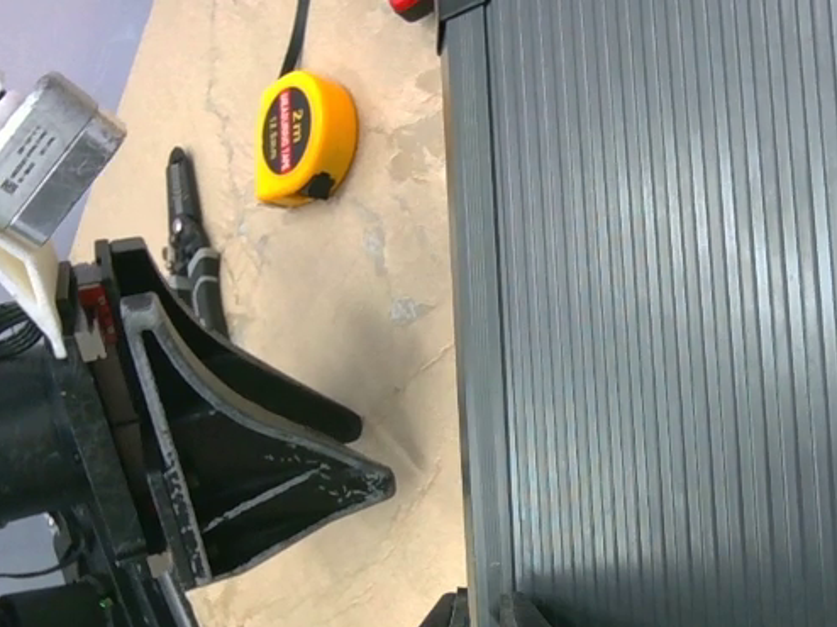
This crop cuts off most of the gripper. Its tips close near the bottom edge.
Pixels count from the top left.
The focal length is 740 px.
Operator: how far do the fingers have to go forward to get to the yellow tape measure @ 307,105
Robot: 256 millimeters
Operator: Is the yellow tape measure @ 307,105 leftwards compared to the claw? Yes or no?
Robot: Yes
